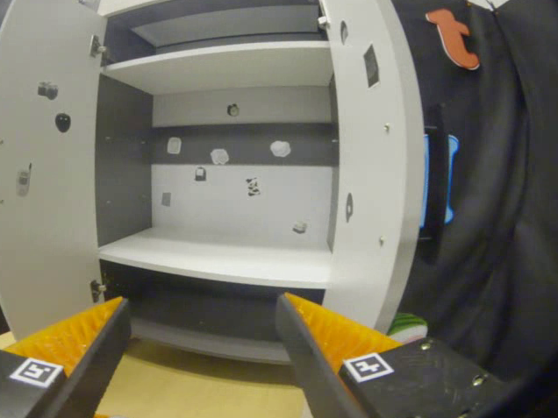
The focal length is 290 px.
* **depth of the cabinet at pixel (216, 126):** 69.3 cm.
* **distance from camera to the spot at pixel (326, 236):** 74.4 cm.
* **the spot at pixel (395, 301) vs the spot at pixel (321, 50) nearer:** The spot at pixel (395, 301).
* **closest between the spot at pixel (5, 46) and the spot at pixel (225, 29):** The spot at pixel (5, 46).
